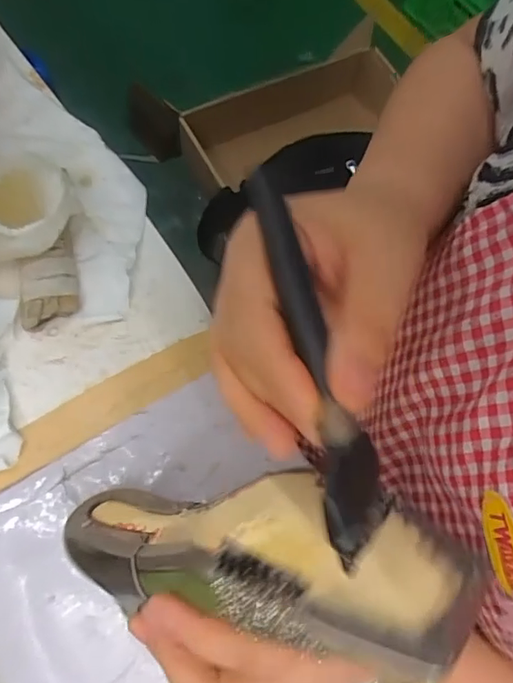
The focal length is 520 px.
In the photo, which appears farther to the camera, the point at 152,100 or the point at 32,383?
the point at 152,100

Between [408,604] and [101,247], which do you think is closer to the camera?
[408,604]

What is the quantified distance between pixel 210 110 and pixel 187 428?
1.669 feet

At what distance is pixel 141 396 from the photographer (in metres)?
0.38

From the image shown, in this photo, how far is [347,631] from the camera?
0.18 m

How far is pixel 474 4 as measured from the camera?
1.39 metres

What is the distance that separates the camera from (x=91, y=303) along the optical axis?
396 mm

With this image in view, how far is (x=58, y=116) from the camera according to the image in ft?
1.46

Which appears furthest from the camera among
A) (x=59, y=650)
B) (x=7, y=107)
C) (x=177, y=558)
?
(x=7, y=107)

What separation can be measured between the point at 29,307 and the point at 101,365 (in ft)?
0.22

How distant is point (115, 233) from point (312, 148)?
15.25 inches

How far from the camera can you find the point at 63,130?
1.454 ft

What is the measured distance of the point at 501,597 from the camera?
21.2 cm

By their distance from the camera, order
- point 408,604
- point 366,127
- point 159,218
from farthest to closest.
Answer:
point 159,218 > point 366,127 > point 408,604

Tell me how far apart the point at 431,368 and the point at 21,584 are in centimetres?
29.6

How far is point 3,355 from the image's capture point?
1.251 ft

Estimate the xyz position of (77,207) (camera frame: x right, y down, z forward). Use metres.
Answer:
(-0.139, -0.104, 0.401)

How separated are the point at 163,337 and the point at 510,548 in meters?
0.28

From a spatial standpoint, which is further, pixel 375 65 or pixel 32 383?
pixel 375 65

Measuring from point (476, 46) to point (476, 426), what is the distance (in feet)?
0.80

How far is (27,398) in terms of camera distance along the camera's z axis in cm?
37.5

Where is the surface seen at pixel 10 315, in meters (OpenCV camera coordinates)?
(-0.182, -0.019, 0.382)

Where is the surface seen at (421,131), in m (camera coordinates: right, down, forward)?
(0.094, -0.120, 0.295)
